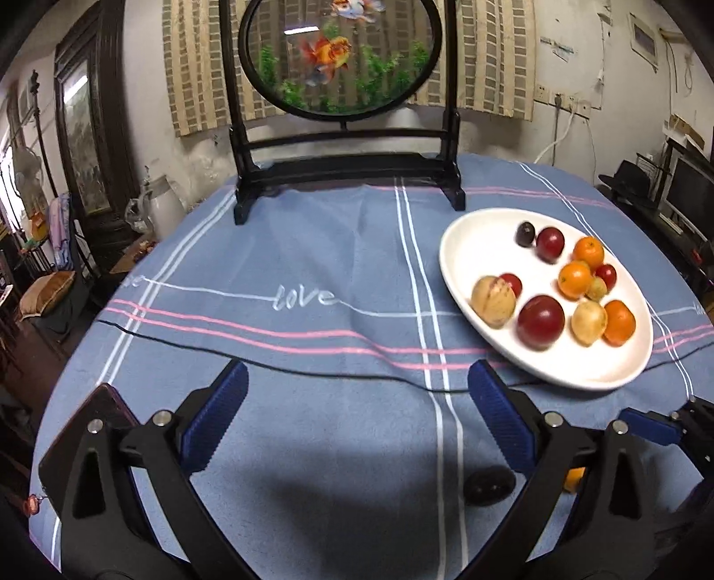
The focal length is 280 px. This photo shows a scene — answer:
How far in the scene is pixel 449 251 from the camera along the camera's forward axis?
250 mm

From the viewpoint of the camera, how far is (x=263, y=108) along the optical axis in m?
0.80

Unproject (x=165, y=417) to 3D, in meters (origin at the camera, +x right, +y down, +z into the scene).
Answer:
(-0.059, 0.041, 0.061)

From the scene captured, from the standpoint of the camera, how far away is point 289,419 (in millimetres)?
166

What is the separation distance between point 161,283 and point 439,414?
0.32 metres

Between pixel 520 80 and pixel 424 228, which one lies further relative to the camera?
pixel 520 80

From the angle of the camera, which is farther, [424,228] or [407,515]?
[424,228]

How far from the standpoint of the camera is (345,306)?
0.769 ft

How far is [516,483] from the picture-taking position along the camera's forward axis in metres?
0.12

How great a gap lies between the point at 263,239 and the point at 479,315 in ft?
0.89

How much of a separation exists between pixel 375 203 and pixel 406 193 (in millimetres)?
68

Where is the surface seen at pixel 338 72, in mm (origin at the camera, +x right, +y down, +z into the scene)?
(-28, -308, 315)

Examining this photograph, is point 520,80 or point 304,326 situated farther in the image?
point 520,80

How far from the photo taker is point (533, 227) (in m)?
0.28

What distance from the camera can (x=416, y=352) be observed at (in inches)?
7.98

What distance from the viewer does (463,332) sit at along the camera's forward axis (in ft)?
0.69

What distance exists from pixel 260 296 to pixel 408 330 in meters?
0.14
